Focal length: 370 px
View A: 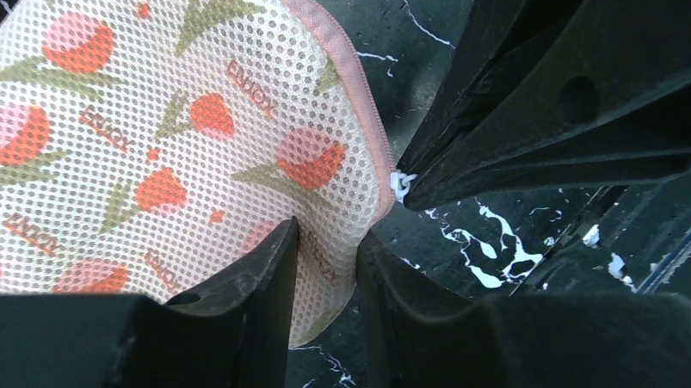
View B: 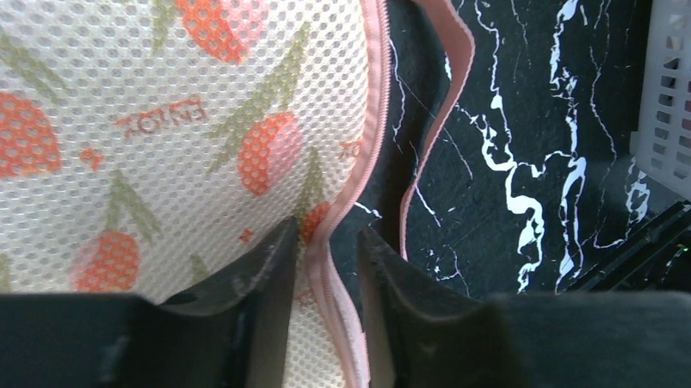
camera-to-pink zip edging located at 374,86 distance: 12.4 centimetres
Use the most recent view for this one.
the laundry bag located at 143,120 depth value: 10.3 centimetres
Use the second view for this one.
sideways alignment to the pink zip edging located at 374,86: 1.6 centimetres to the right
